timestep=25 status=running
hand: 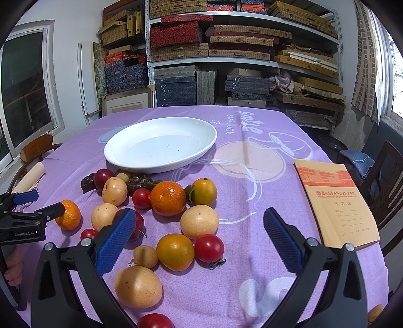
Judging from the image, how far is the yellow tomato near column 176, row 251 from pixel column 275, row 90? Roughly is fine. Close to 1528 millimeters.
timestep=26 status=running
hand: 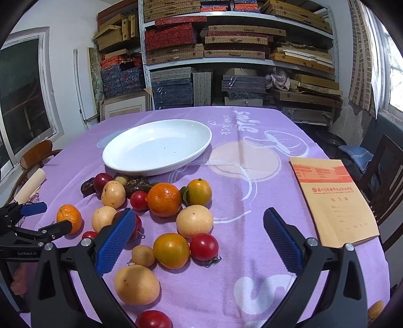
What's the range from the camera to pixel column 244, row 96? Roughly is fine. Close to 1231 millimeters.
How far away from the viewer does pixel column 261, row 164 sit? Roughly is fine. Somewhere near 289 millimeters.
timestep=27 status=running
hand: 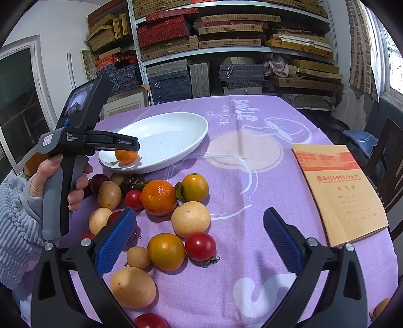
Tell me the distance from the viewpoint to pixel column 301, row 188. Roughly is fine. Pixel column 301, row 188 sits about 192 millimeters away.
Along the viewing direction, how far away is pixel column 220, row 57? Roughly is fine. Depth: 1165 millimeters.
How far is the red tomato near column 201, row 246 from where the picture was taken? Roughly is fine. Close to 130 millimeters.
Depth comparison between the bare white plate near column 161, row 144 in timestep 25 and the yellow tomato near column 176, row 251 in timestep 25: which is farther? The farther one is the bare white plate.
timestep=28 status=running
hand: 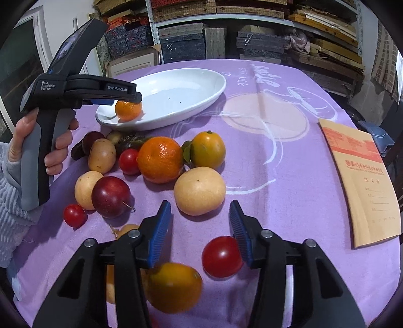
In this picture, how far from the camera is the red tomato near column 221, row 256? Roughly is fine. Its depth is about 85 millimeters.
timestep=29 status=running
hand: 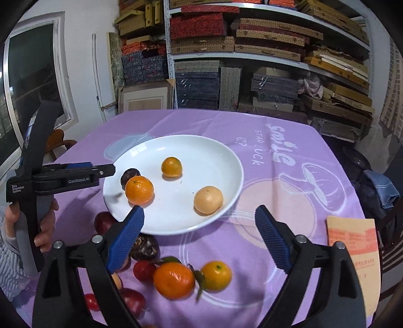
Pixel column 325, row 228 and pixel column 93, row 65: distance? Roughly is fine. I get 1794 millimeters.
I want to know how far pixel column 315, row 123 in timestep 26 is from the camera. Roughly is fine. That's 1126 millimeters.
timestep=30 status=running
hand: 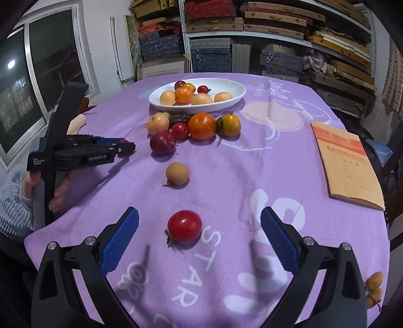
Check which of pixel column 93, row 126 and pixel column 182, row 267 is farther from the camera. pixel column 93, row 126
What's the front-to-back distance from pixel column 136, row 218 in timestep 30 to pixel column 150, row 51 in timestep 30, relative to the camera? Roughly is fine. It's 1246 millimeters deeper.
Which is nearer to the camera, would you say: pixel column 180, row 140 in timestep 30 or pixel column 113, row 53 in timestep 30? Should be pixel column 180, row 140 in timestep 30.
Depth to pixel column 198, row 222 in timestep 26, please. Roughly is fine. It's about 164 millimeters away.
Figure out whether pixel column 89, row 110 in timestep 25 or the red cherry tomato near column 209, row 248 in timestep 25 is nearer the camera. Looks like the red cherry tomato near column 209, row 248 in timestep 25.
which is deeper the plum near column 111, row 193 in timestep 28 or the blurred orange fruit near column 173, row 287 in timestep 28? That would be the plum.
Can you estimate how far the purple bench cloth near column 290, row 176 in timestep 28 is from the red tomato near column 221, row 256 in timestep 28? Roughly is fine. Around 112 millimeters.
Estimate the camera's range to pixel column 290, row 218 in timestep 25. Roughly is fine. Roughly 178 millimeters from the viewpoint.
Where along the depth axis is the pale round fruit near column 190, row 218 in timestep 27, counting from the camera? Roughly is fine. About 154 millimeters from the camera.
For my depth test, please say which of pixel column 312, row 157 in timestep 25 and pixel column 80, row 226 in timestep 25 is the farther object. Pixel column 312, row 157 in timestep 25 lies farther out.
